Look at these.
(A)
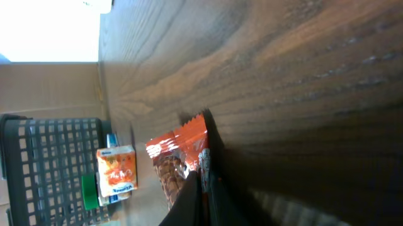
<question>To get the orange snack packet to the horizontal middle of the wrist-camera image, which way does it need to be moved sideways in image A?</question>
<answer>right</answer>
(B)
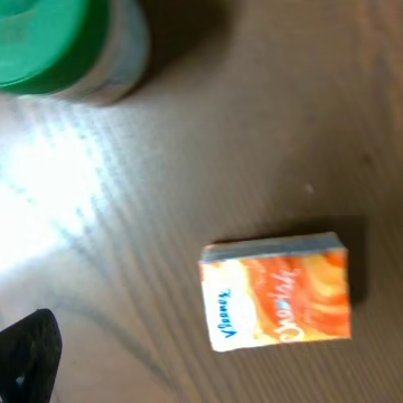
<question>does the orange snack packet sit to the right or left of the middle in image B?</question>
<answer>right</answer>
